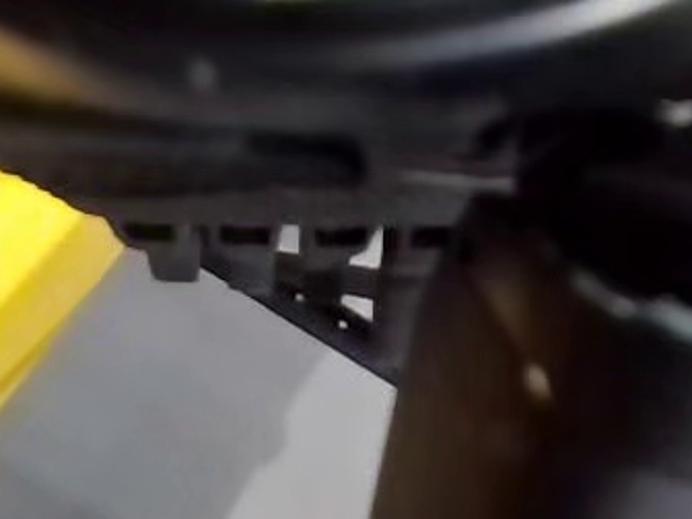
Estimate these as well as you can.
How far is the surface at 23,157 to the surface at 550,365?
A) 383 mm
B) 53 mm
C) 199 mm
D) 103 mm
B
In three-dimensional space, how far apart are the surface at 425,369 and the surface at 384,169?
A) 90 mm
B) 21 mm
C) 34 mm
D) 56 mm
B
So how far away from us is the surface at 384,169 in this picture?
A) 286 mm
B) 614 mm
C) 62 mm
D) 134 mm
C
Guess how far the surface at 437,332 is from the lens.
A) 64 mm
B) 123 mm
A
